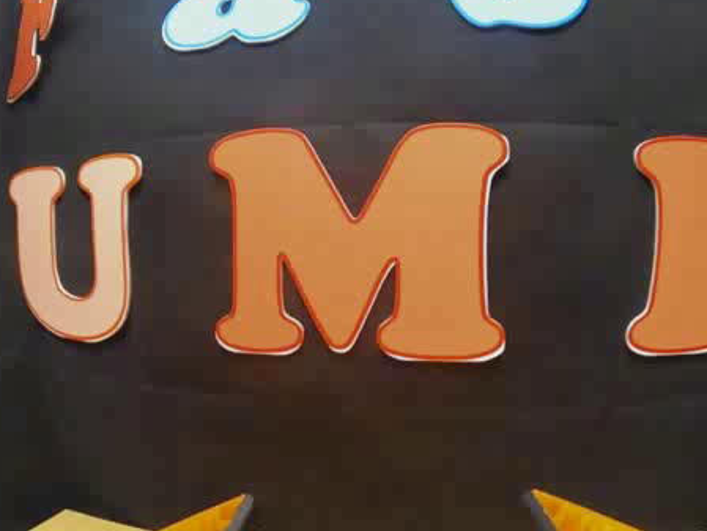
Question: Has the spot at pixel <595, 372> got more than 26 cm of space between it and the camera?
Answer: Yes.

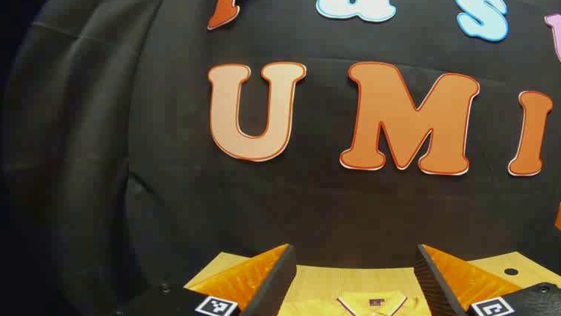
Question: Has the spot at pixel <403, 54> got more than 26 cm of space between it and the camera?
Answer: Yes.

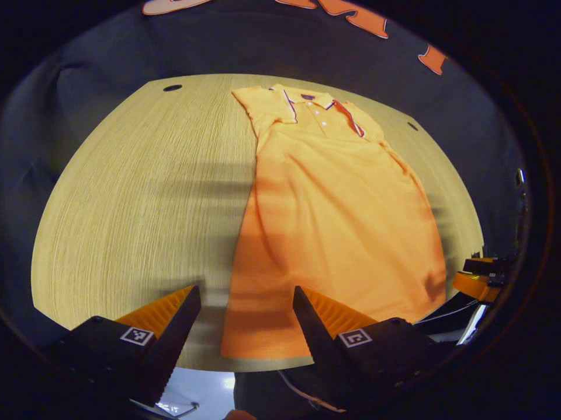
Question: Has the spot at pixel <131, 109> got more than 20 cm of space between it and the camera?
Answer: Yes.

